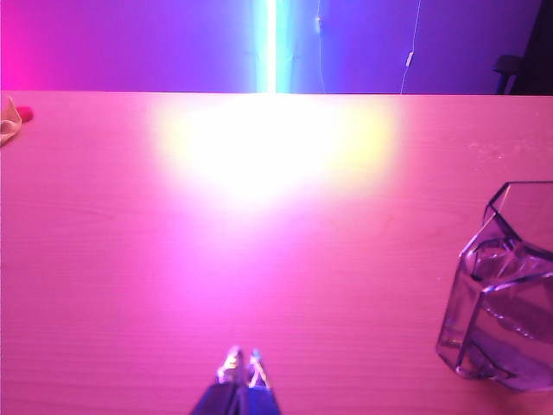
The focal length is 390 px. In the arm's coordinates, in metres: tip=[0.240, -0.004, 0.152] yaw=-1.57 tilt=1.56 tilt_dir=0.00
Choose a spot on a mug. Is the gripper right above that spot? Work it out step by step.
Mug: at (505, 290)
Where the gripper would land: below the image
Gap right in the image ≈ 0.107 m
Gap up in the image ≈ 0.072 m
Image right, in the arm's axes = (cos(yaw), sin(yaw)) = (cos(-1.57), sin(-1.57)) = (0.001, -1.000)
Image up, in the arm's axes = (-sin(yaw), cos(yaw)) = (1.000, 0.001)
Move = gap right × image right + gap up × image up = 0.107 × (0.001, -1.000) + 0.072 × (1.000, 0.001) = (0.072, -0.107) m
Goal = tip + move = (0.240, -0.004) + (0.072, -0.107) = (0.312, -0.111) m
Length of the move = √(0.072² + (-0.107)²) = 0.129 m
Lined up (within 0.02 m)? 0.129 ≥ 0.02, so no
